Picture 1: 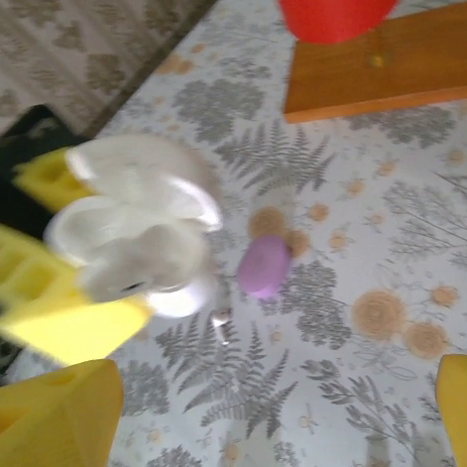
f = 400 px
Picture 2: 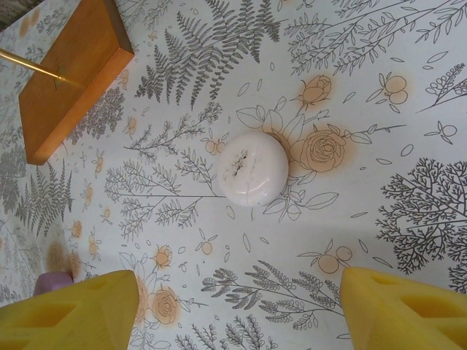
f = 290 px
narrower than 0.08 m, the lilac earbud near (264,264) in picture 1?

Yes.

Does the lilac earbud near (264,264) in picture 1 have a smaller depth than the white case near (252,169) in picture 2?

No.

